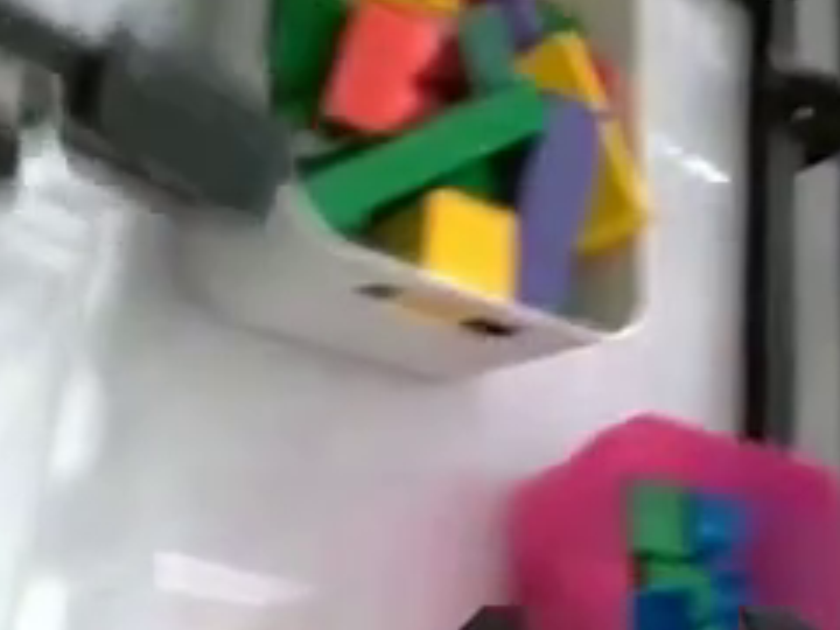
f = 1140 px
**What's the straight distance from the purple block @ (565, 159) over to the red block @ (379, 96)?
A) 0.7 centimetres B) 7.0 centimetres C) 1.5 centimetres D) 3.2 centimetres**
B

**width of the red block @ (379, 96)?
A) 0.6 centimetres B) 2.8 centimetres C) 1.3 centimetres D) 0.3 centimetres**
B

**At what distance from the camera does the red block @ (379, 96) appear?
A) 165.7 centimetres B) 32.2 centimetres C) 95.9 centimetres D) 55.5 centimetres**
B

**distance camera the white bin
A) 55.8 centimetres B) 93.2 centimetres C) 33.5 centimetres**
C

